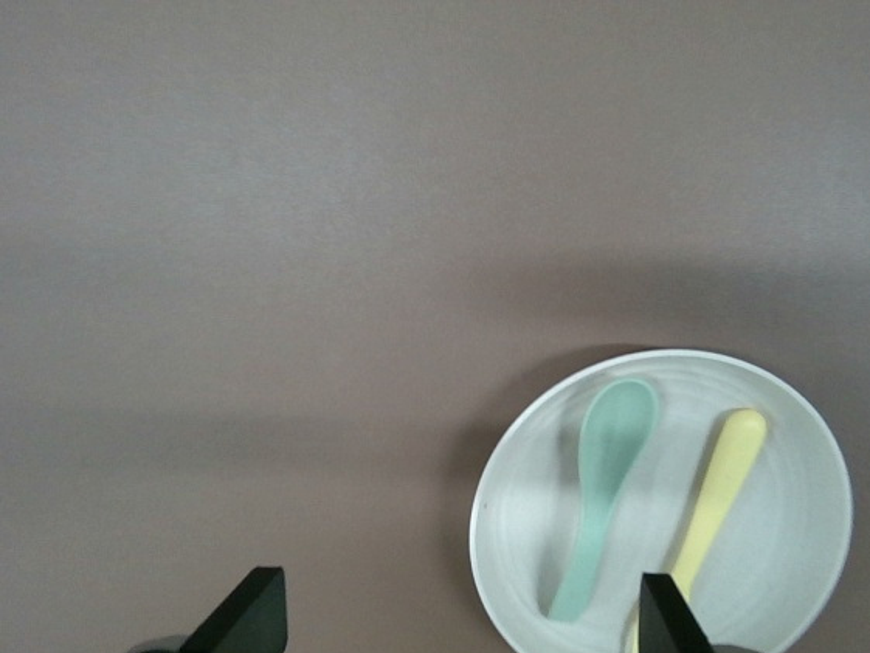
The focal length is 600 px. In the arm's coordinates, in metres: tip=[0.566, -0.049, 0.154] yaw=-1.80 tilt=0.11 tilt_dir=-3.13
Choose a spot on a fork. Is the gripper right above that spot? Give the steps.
Fork: at (707, 520)
Going straight down, the gripper lands at: (473, 437)
Error right in the image ≈ 0.126 m
Error up in the image ≈ -0.048 m
Image right, in the arm's axes = (cos(yaw), sin(yaw)) = (cos(-1.80), sin(-1.80)) = (-0.227, -0.974)
Image up, in the arm's axes = (-sin(yaw), cos(yaw)) = (0.974, -0.227)
Move = error right × image right + error up × image up = 0.126 × (-0.227, -0.974) + (-0.048) × (0.974, -0.227) = (-0.075, -0.112) m
New position = tip + move = (0.566, -0.049) + (-0.075, -0.112) = (0.491, -0.161) m
Distance to move = √((-0.075)² + (-0.112)²) = 0.135 m
Lined up (within 0.02 m)? 0.135 ≥ 0.02, so no
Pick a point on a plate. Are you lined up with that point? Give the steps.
Plate: at (790, 574)
Going straight down, the gripper lands at: (473, 437)
Error right in the image ≈ 0.174 m
Error up in the image ≈ -0.081 m
Image right, in the arm's axes = (cos(yaw), sin(yaw)) = (cos(-1.80), sin(-1.80)) = (-0.227, -0.974)
Image up, in the arm's axes = (-sin(yaw), cos(yaw)) = (0.974, -0.227)
Move = error right × image right + error up × image up = 0.174 × (-0.227, -0.974) + (-0.081) × (0.974, -0.227) = (-0.118, -0.151) m
New position = tip + move = (0.566, -0.049) + (-0.118, -0.151) = (0.448, -0.200) m
Distance to move = √((-0.118)² + (-0.151)²) = 0.192 m
Lined up (within 0.02 m)? 0.192 ≥ 0.02, so no
